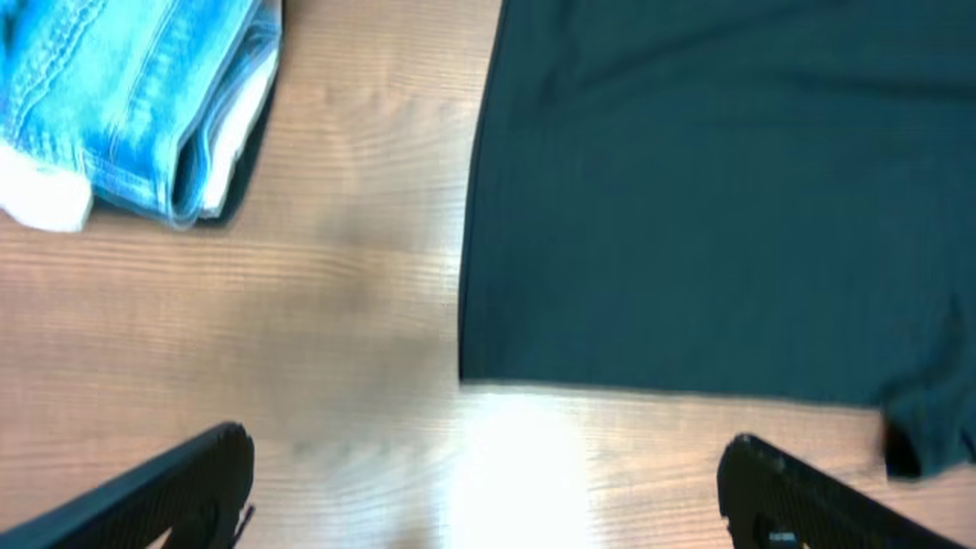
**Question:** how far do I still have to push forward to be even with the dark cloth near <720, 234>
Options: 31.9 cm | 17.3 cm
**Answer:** 31.9 cm

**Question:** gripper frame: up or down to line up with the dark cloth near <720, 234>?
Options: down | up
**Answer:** down

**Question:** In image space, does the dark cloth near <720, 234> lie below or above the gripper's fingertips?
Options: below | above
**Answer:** above

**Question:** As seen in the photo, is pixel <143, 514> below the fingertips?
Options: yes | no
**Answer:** yes

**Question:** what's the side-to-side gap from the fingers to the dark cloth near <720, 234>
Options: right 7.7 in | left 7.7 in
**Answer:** right 7.7 in

